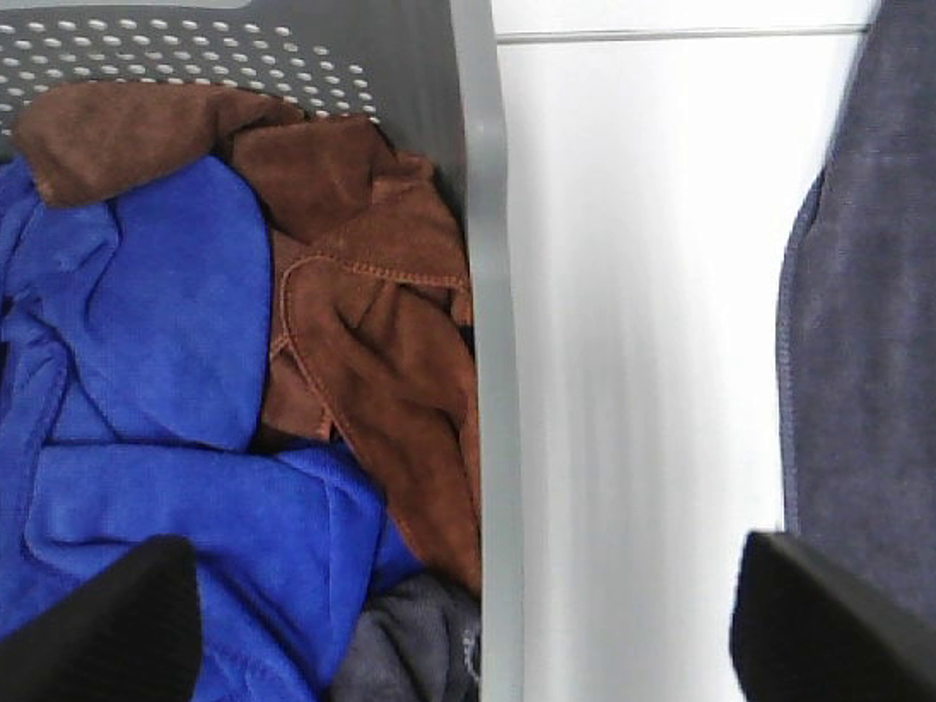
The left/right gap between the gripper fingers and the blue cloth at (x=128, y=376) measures 116 millimeters to the left.
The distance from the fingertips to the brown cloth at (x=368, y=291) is 202 millimeters.
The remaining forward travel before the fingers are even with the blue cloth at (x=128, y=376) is 178 millimeters.
